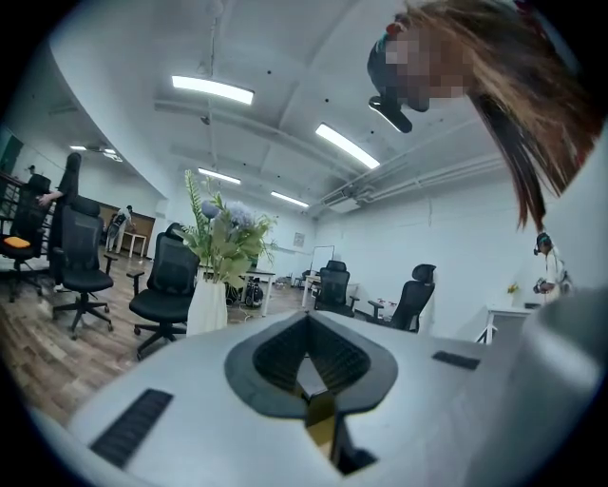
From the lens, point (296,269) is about 5.60 m away.
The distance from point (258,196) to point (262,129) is 2.53 m.
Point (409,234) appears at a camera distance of 2.57 m.
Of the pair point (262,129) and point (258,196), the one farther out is point (258,196).
